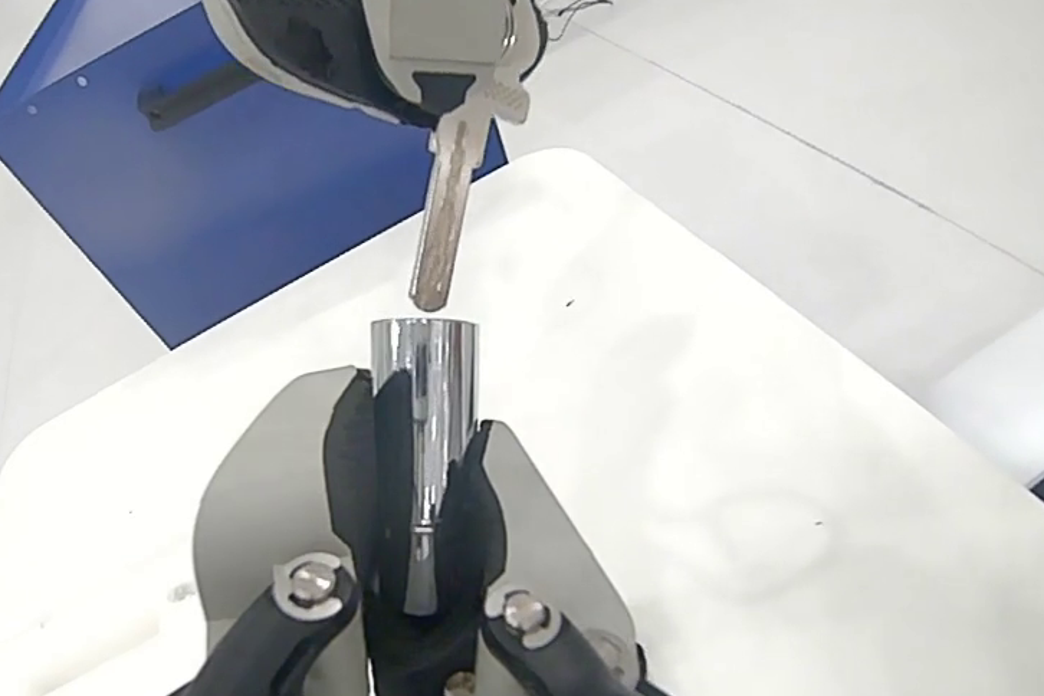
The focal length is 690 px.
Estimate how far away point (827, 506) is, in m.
0.335
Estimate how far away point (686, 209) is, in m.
1.463
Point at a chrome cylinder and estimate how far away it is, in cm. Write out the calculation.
Location: (424, 363)
Edges: (424, 317), (424, 614)
Size in pixels = 614 − 317 = 297 px
True size ≈ 5.0 cm
Distance from the camera = focal length × true size ÷ size in pixels = 690 × 5.0 ÷ 297 = 11.6 cm
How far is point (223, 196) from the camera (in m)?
0.624
